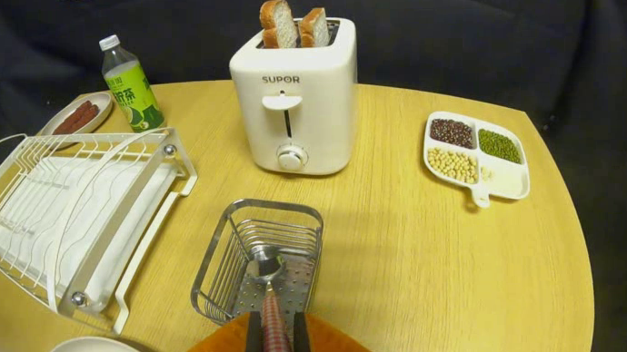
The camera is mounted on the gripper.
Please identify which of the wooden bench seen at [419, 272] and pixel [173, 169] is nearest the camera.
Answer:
It's the wooden bench seen at [419, 272].
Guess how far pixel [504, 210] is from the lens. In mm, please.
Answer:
Looks like 317 mm.
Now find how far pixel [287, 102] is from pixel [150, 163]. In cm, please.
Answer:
Around 16.5 cm, point to point.
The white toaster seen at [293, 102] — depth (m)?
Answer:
0.272 m, roughly.
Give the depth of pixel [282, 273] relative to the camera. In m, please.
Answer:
Close to 0.266 m.
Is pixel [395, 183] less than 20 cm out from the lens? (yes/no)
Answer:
No
